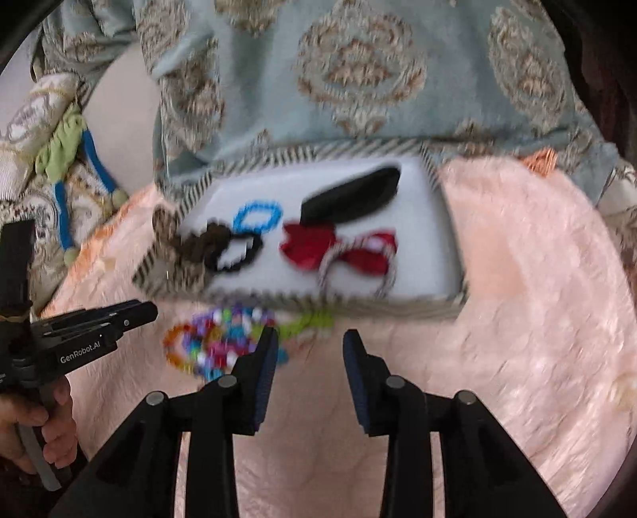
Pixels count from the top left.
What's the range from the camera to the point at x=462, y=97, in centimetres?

22.2

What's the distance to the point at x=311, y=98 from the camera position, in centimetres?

30.6

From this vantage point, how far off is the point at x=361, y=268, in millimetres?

193

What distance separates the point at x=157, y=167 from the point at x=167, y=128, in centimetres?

9.9

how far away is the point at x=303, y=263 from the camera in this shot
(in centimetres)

19.6

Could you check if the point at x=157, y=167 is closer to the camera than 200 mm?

No.

